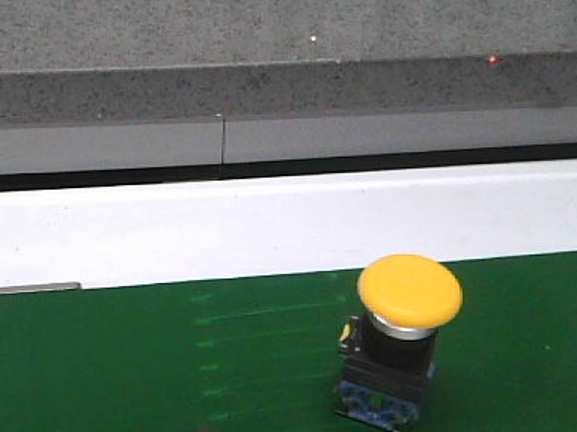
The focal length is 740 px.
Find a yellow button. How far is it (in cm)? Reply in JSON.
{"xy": [406, 289], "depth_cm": 28.8}
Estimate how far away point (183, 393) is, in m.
0.341
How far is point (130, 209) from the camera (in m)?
0.540
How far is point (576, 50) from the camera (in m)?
0.504
